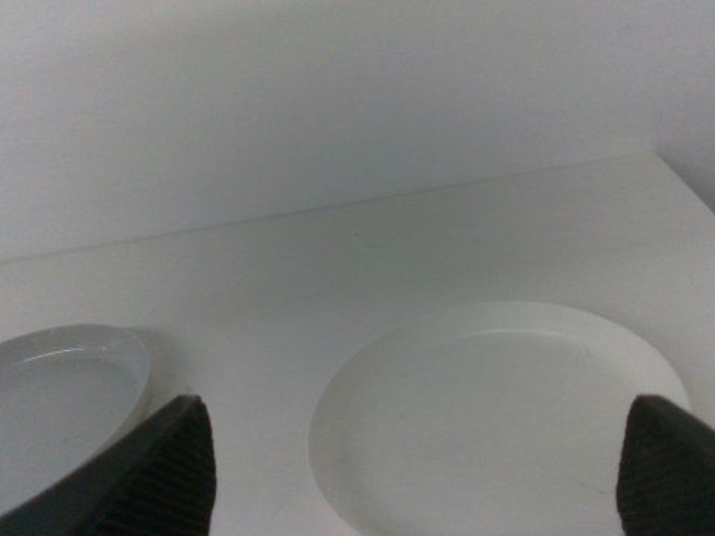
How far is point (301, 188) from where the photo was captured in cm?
63.5

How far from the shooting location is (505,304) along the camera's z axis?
0.41 m

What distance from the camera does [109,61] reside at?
583 mm

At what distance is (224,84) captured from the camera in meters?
0.59

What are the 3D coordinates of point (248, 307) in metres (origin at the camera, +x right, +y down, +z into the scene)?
(-0.083, 0.030, 0.511)

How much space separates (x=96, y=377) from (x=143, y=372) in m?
0.04

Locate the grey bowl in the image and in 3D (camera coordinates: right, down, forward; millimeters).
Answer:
(11,417), at (-223, 96, 439)

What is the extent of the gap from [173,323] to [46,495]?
43.5cm

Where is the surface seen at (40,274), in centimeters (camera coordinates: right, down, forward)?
(-29.7, 0.6, 64.2)

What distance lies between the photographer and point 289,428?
37.8 centimetres

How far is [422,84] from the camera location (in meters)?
0.58

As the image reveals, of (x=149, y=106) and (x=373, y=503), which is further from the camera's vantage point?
(x=149, y=106)

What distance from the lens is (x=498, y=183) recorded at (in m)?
0.62

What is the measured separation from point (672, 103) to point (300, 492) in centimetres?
47.1

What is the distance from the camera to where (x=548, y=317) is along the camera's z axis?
394mm

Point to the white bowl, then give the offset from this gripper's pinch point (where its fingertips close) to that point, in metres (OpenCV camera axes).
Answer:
[501,404], offset (0.067, 0.040, 0.239)

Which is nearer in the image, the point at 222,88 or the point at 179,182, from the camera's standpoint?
the point at 222,88

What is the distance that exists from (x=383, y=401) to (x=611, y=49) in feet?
1.24

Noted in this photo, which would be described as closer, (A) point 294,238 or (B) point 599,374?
(B) point 599,374
